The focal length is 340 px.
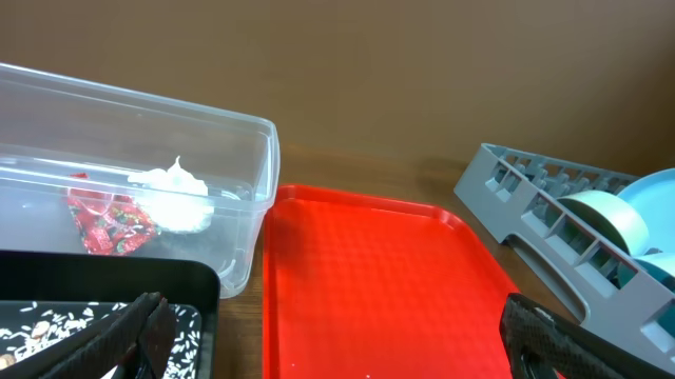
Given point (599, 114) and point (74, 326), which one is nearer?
point (74, 326)

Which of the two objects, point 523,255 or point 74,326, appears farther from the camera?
point 523,255

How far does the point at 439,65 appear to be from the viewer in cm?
59.6

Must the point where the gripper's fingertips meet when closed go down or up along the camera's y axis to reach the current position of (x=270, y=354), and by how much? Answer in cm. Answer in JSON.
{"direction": "down", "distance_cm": 9.3}

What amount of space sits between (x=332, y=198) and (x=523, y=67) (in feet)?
1.47

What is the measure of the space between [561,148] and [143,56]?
820 mm

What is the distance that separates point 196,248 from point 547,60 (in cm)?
67.8

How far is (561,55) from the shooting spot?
625mm

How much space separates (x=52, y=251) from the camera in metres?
0.25

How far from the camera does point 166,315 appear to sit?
92 mm

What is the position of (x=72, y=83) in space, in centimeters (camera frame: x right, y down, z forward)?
(-27.0, -10.8, 34.3)

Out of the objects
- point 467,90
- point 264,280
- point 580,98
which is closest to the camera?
point 264,280

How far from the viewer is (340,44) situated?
1.800ft

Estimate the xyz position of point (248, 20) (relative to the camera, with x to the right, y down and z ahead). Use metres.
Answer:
(-0.134, -0.254, 0.507)

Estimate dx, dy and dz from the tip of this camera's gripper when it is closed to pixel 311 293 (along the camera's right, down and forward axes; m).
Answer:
(-0.025, 0.065, 0.234)

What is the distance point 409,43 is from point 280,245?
1.328 ft

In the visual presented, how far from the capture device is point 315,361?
10.58 inches

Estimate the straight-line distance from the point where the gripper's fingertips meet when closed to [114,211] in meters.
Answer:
0.21

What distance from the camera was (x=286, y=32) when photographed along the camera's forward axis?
0.53 m

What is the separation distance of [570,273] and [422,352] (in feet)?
0.79

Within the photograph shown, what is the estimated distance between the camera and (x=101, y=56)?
1.631ft

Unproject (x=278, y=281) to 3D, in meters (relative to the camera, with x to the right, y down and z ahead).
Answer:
(-0.057, 0.088, 0.330)

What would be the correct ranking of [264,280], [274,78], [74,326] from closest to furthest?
[74,326] < [264,280] < [274,78]

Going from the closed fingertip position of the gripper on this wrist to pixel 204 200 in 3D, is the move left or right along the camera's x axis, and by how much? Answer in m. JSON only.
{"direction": "left", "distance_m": 0.092}

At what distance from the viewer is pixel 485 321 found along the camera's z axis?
363 mm

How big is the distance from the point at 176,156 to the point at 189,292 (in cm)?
19.1

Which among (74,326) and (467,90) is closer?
(74,326)
